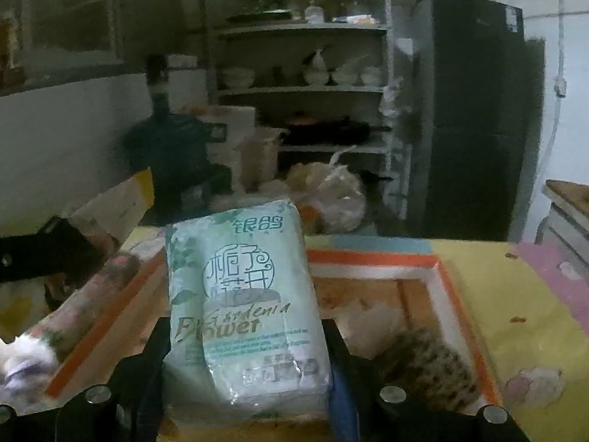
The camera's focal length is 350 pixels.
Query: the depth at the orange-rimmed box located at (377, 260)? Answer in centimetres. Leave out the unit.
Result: 33
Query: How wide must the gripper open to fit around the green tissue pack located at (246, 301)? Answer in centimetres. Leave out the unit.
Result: 5
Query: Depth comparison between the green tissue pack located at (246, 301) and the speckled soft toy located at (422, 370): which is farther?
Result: speckled soft toy
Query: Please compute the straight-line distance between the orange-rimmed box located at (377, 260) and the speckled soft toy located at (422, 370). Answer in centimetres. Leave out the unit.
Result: 15
